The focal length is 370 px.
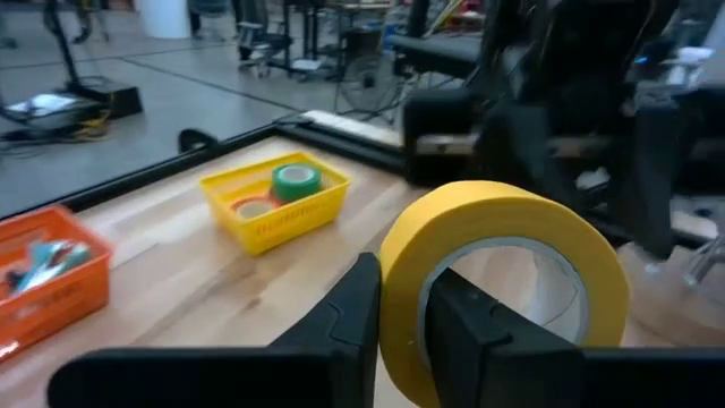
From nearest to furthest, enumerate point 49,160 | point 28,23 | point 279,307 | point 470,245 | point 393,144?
point 470,245, point 279,307, point 393,144, point 49,160, point 28,23

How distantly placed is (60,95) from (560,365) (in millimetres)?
3709

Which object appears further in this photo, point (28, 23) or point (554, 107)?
point (28, 23)

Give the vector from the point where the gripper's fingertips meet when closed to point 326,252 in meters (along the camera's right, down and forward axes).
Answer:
(-0.055, 0.032, 0.313)

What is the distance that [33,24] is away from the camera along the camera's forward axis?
4428 millimetres

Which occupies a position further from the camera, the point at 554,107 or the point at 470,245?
the point at 554,107

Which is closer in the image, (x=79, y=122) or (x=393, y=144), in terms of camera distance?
(x=393, y=144)

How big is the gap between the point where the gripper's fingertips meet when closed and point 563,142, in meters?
0.139

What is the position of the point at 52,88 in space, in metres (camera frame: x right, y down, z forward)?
(-2.503, -0.948, 2.902)

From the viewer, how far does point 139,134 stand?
267.9cm

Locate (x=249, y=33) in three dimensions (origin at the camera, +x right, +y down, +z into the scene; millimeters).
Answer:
(-1384, -2079, 4355)

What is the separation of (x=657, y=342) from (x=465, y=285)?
15.42 inches

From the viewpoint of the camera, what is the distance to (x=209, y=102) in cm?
335.7

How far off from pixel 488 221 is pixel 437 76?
941 mm

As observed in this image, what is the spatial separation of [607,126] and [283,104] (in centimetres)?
350.5

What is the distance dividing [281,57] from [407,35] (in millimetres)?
3817

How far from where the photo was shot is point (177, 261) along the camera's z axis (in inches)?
15.29

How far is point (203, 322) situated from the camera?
0.320 metres

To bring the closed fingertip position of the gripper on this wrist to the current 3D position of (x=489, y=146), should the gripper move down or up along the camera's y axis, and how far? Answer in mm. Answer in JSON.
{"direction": "up", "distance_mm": 50}

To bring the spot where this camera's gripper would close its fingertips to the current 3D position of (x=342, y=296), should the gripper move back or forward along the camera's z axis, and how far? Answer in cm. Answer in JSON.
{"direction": "back", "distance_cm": 3.1}

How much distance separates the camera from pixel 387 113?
3.239m

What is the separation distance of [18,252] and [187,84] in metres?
3.963

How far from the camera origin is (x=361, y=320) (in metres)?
0.068

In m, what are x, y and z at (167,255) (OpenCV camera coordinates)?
(-0.215, 0.052, 0.394)

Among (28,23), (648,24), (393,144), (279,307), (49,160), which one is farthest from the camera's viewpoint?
(28,23)

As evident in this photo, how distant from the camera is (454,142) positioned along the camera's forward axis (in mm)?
210

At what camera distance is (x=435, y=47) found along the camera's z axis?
2.969 ft
